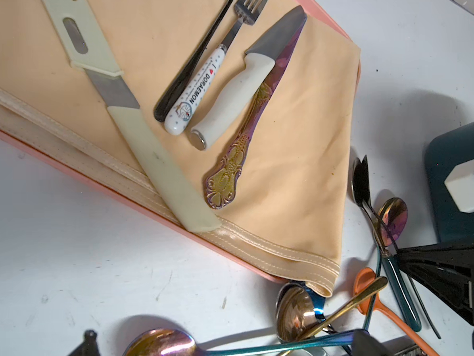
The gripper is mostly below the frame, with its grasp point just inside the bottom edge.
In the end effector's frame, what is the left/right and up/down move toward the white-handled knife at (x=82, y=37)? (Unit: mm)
left 97 mm, then up 96 mm
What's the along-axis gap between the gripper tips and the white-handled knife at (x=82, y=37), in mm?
142 mm
